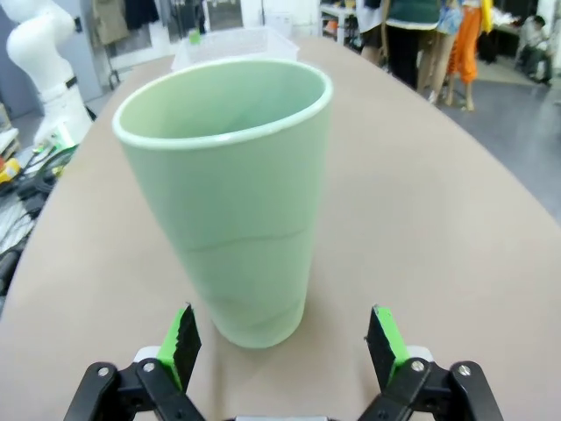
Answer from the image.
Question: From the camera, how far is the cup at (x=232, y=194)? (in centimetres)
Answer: 10.2 centimetres

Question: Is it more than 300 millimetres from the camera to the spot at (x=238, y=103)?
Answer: No

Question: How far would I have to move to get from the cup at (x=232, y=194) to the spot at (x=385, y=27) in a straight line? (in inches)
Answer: 76.8 inches

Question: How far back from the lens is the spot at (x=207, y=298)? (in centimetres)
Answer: 16.6 centimetres

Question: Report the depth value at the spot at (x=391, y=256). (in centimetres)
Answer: 25.3 centimetres

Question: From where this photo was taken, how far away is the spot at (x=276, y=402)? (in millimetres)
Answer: 176 millimetres

